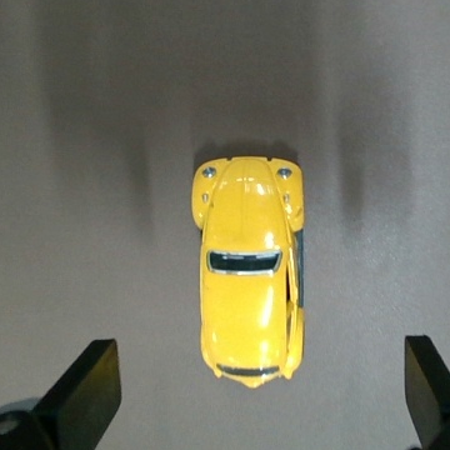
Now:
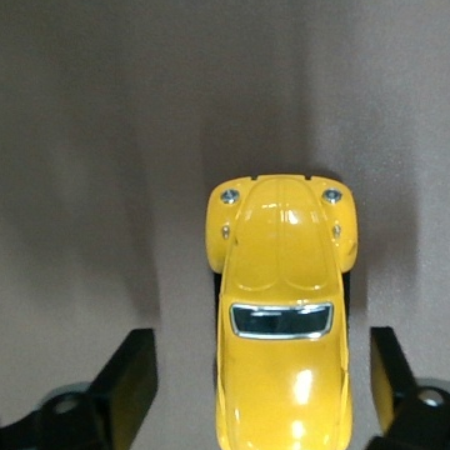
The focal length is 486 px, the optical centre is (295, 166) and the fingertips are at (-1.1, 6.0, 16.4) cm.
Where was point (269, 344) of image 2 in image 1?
[234, 278]
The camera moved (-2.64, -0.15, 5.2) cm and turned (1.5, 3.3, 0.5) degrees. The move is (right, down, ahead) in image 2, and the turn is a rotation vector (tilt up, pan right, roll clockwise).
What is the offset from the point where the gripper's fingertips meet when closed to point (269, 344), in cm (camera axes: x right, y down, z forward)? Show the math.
Match in image 1: (234, 278)
Lens distortion: small
With the camera's turn undone = (234, 278) rotated by (-1.5, -3.3, -0.5) degrees = (206, 293)
Shift in x = 206 − 269 = -63 px
Pixels from centre = 206 − 295 = -89 px
Depth = (focal length × move right − pixels from centre × move ahead) / shift = (486 × (-2.64) − (-89) × 5.2) / (-63) = (-1283.04 − (-462.8)) / (-63) = -820.24 / (-63) = 13.0 cm
Right of the camera = (x − centre x) × depth / focal length = (269 − 295) × 13.0 / 486 = -0.7 cm
Down from the camera = (y − centre y) × depth / focal length = (344 − 166) × 13.0 / 486 = 4.8 cm
Offset = (right, down, depth) − fingertips = (-0.7, 4.8, 13.0) − (-1.1, 6.0, 16.4) = (0.4, -1.2, -3.4) cm
Is that point where the fingertips would close? maybe
